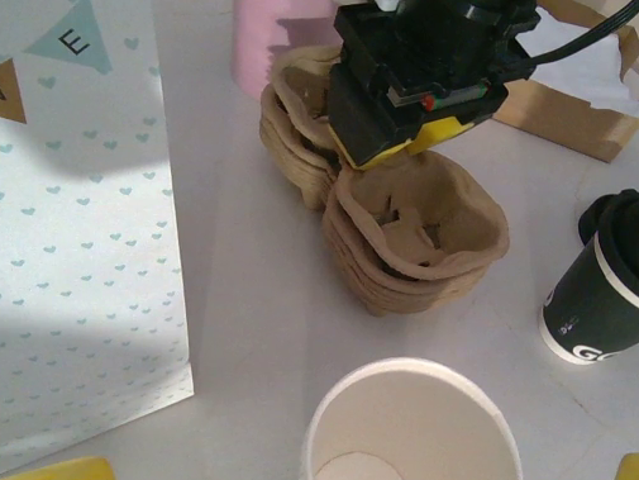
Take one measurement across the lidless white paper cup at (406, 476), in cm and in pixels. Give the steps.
Actual size ~ 8.8 cm
Edge pixels: (299, 476), (521, 476)
Size in the image = 521 - 299 = 222 px
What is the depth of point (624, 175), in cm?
53.8
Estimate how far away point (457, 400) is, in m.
0.222
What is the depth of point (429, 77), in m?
0.255
